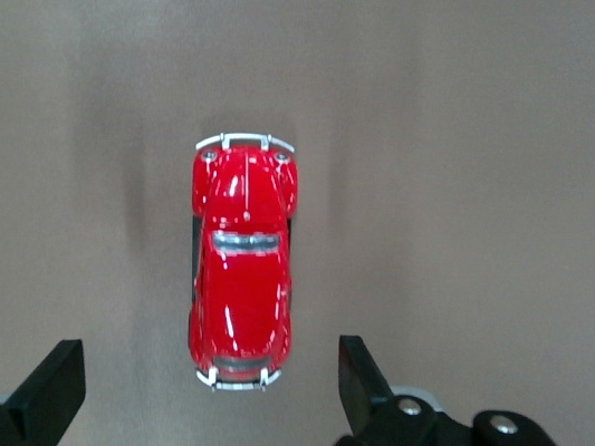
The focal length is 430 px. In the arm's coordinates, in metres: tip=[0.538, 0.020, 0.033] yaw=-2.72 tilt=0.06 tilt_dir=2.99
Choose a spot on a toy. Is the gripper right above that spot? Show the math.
Toy: at (240, 272)
Going straight down, the gripper lands at: (214, 338)
Offset right in the image ≈ 0.011 m
Offset up in the image ≈ 0.028 m
Image right, in the arm's axes = (cos(yaw), sin(yaw)) = (cos(-2.72), sin(-2.72)) = (-0.912, -0.409)
Image up, in the arm's axes = (-sin(yaw), cos(yaw)) = (0.409, -0.912)
Move = offset right × image right + offset up × image up = 0.011 × (-0.912, -0.409) + 0.028 × (0.409, -0.912) = (0.001, -0.030) m
Goal = tip + move = (0.538, 0.020) + (0.001, -0.030) = (0.539, -0.010) m
Length of the move = √(0.001² + (-0.030)²) = 0.030 m
Lined up (within 0.02 m)? 0.030 ≥ 0.02, so no
